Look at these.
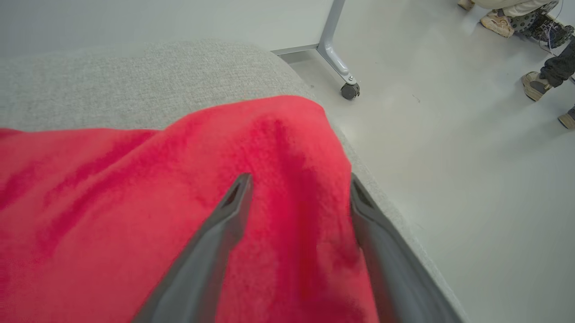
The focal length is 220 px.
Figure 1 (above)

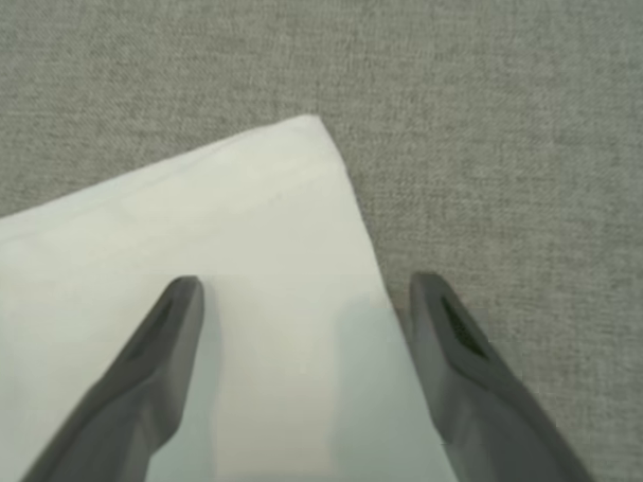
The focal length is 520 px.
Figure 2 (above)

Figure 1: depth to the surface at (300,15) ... 63 cm
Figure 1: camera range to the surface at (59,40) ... 39 cm
